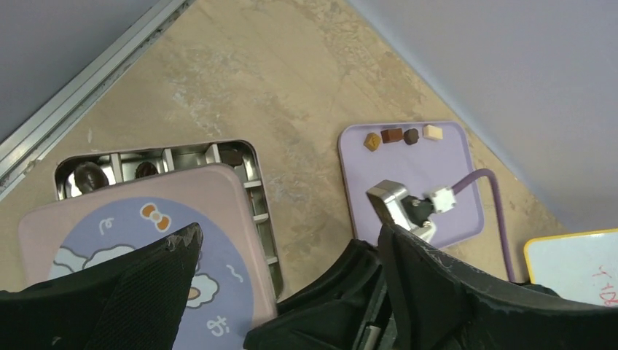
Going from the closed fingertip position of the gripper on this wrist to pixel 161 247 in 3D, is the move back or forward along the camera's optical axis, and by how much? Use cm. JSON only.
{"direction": "back", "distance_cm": 3.9}

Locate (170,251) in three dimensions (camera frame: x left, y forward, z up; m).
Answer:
(0.052, 0.113, -0.026)

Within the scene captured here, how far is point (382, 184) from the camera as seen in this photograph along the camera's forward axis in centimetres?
27.7

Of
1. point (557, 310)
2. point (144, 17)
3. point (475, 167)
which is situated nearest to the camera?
point (557, 310)

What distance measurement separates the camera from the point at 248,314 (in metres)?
0.240

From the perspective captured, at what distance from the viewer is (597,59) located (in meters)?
0.451

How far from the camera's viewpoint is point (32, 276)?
0.715 feet

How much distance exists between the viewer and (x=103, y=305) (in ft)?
0.254

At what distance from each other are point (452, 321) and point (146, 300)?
91 millimetres

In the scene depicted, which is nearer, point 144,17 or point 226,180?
point 226,180

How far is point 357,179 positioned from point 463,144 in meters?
0.276

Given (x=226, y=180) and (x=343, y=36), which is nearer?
(x=226, y=180)

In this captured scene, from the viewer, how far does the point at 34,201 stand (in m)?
0.288

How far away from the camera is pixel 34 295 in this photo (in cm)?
6.4

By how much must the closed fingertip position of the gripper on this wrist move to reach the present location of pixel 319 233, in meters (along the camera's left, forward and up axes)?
(-0.016, 0.282, -0.051)

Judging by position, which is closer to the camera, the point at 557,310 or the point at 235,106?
the point at 557,310

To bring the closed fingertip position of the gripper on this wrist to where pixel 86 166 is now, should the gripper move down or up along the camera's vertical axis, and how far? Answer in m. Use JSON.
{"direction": "up", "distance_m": 0.036}

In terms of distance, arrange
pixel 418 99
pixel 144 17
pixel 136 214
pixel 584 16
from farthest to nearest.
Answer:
pixel 418 99, pixel 584 16, pixel 144 17, pixel 136 214

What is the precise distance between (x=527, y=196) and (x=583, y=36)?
38.2 centimetres

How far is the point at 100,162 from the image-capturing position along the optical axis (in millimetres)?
298

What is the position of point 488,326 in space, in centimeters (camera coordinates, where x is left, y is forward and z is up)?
(-3.9, 6.8, -3.3)

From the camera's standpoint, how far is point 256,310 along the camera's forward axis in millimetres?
241

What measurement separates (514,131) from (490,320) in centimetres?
67.5

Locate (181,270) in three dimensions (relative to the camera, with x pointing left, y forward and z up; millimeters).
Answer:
(52, 122, -36)

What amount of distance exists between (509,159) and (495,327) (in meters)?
0.735

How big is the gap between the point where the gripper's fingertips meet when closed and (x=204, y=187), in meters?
0.116
